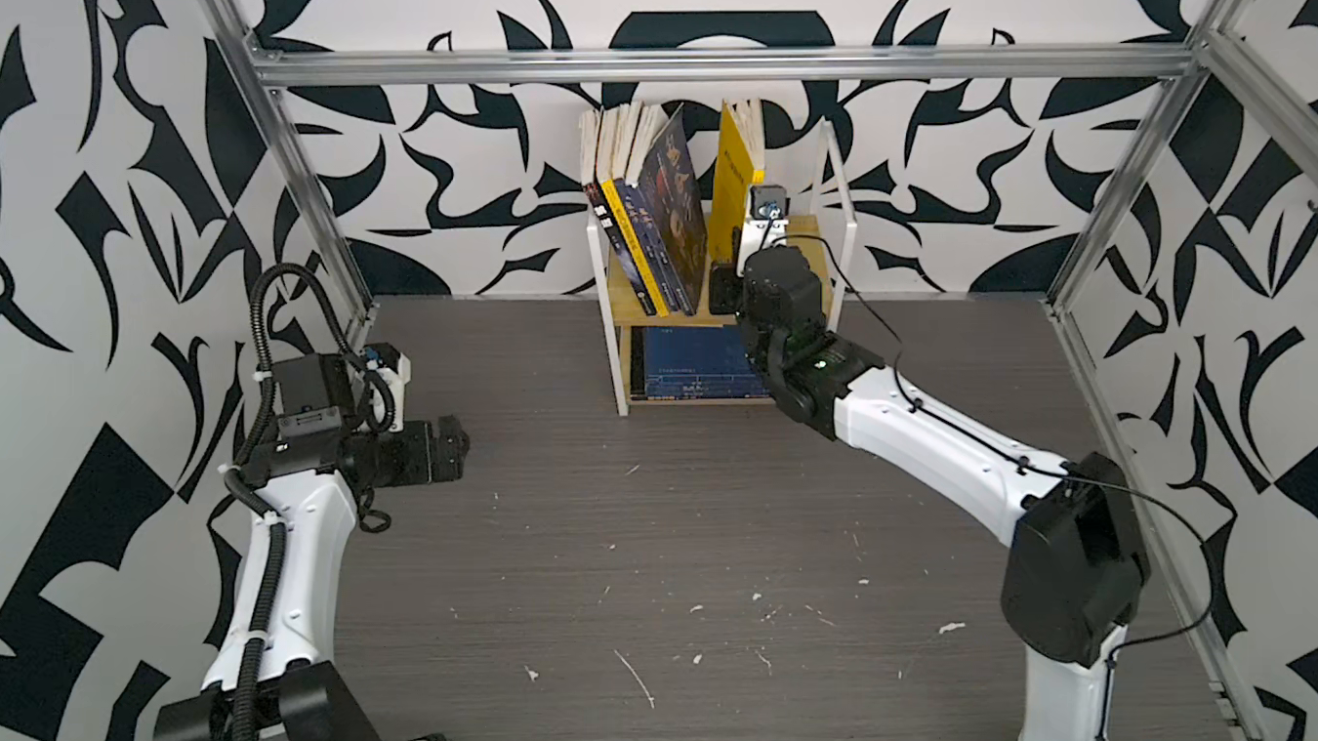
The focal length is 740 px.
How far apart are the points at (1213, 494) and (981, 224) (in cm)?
51.0
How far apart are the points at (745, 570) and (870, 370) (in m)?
0.401
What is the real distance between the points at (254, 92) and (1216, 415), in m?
1.300
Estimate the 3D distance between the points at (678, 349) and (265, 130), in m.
0.641
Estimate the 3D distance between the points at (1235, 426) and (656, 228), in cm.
74.2
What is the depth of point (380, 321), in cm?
123.4
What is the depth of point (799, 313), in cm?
63.8
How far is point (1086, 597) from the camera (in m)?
0.505
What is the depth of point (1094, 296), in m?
1.216
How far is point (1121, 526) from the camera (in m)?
0.519
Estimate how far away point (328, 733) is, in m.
0.411
